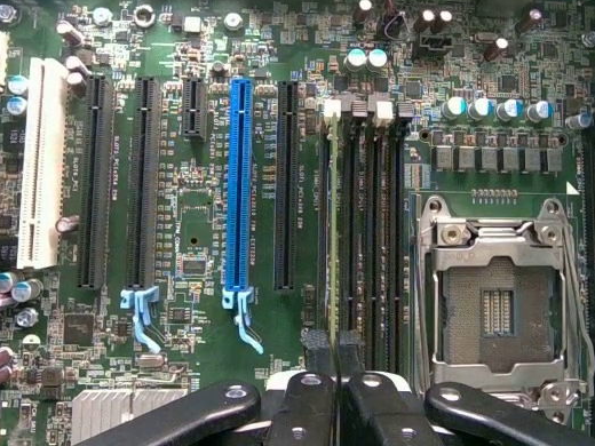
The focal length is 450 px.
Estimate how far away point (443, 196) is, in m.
0.21
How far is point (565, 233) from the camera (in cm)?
20.8
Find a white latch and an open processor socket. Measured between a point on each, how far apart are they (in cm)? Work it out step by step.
White latch: at (333, 106), depth ~ 18.8 cm
Open processor socket: at (498, 297), depth ~ 20.3 cm
Difference in the image plane ~ 11.3 cm
Depth difference = 20.3 - 18.8 = 1.5 cm
Total distance = sqrt(difference in the image plane**2 + depth difference**2) = sqrt(11.3**2 + 1.5**2) = 11.4 cm
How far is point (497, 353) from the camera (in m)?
0.20
